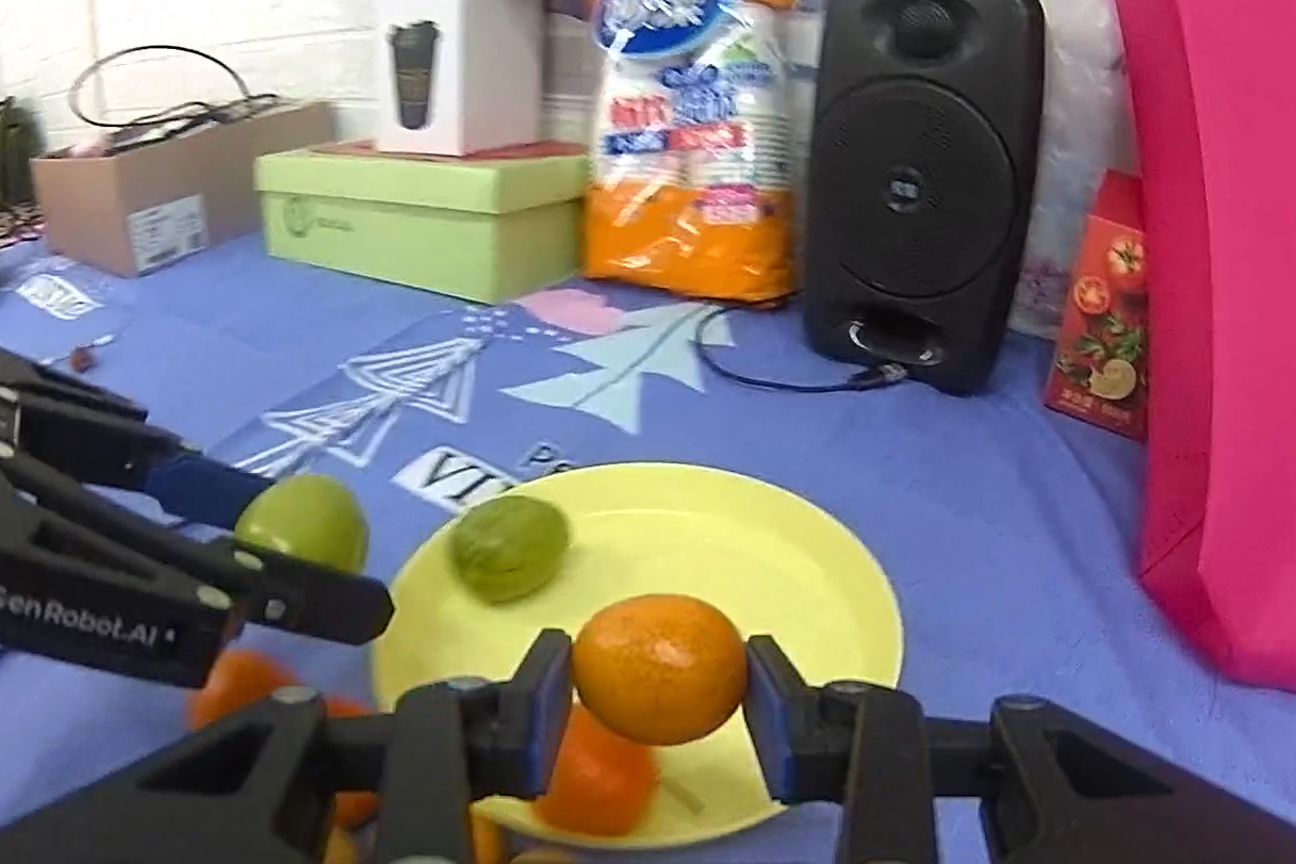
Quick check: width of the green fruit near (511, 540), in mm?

About 47 millimeters.

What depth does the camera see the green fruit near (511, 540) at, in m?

About 0.289 meters.

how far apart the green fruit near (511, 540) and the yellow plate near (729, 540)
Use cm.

About 9.2 centimeters.

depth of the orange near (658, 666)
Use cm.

About 12.3 centimeters.

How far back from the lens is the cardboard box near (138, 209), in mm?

About 584 millimeters.

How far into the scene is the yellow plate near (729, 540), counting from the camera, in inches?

About 12.8 inches.

